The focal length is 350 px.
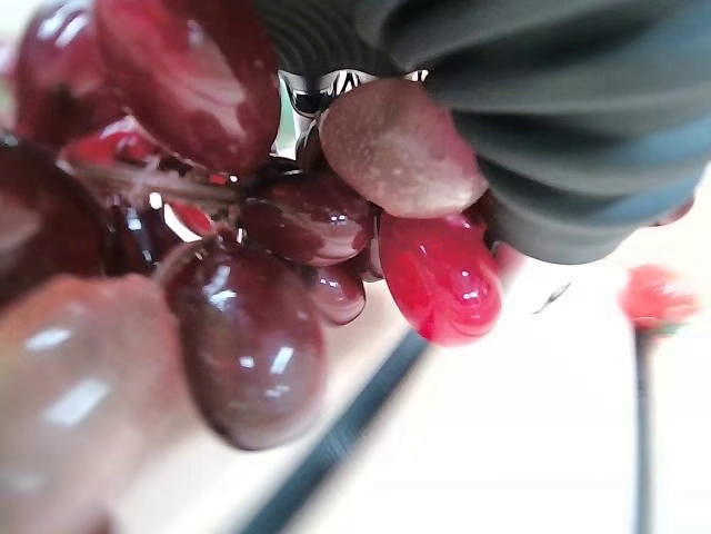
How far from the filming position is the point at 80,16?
0.077 meters

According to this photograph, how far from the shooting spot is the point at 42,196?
7.8cm

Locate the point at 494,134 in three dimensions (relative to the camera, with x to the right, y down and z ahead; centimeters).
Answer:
(2.5, -2.9, 6.7)

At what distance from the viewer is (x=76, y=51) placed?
8.1 cm

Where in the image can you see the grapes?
(243, 334)

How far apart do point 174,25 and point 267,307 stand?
0.197ft

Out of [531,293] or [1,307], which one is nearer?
[1,307]

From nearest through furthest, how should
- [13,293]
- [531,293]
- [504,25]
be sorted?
[504,25] → [13,293] → [531,293]

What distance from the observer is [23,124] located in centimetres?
8.6

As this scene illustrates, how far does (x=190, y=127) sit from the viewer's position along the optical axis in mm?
80

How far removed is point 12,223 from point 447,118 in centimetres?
9.3

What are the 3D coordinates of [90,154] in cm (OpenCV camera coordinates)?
(-7.3, -3.6, 9.4)

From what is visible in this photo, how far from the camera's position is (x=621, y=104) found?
0.052 metres

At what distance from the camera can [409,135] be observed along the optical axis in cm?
8.1

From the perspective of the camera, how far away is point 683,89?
0.162 ft

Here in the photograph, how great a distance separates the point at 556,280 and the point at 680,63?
0.065 m

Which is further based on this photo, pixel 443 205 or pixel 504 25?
pixel 443 205

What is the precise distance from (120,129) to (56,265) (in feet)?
0.134
